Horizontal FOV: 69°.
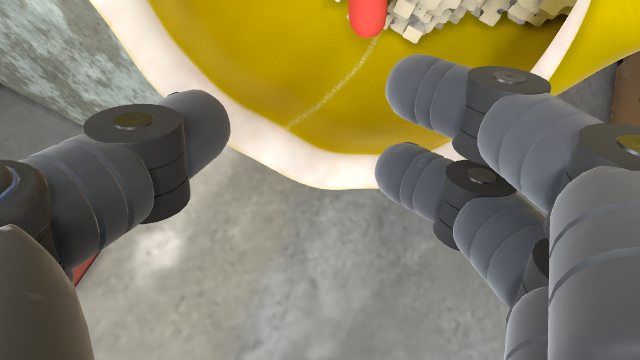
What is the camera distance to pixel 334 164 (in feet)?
0.905

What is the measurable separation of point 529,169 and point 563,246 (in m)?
0.032

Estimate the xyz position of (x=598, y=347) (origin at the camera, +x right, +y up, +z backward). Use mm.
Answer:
(32, -19, -54)

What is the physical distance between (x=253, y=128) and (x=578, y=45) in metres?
0.174

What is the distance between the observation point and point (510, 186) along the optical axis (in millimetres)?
136

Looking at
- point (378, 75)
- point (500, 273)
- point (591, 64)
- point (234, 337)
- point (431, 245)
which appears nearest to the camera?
point (500, 273)

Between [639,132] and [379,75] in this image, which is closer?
[639,132]

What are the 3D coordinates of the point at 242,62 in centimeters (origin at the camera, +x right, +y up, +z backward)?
(-5.2, 7.8, -31.3)

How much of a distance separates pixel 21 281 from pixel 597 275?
0.083 meters

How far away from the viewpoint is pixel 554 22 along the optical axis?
33.4 cm

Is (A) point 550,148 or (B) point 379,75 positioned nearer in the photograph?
(A) point 550,148

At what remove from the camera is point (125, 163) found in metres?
0.109

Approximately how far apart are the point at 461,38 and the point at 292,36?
13.5cm

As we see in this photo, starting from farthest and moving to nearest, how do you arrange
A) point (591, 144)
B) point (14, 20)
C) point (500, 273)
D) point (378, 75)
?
point (14, 20) > point (378, 75) > point (500, 273) > point (591, 144)

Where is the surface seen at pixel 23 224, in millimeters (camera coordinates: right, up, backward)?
(-54, -8, -86)

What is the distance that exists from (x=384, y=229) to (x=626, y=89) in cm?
40.5

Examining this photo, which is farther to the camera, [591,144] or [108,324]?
[108,324]

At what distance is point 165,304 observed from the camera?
392 millimetres

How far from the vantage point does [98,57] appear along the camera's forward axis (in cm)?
214.5

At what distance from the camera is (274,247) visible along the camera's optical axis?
1.433ft

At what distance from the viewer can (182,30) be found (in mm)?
264

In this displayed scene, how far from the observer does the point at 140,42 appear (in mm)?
234

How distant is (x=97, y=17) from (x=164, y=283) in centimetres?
183.8
